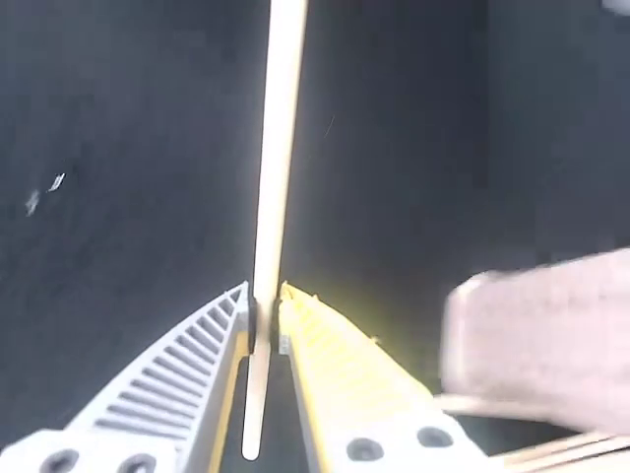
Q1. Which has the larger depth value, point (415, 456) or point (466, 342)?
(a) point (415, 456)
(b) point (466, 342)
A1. (b) point (466, 342)

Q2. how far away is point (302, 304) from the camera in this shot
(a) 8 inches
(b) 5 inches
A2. (b) 5 inches

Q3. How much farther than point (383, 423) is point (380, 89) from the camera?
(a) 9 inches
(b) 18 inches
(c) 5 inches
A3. (a) 9 inches

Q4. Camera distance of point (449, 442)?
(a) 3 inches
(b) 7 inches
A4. (a) 3 inches

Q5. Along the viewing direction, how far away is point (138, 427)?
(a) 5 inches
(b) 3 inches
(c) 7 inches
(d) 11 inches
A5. (b) 3 inches

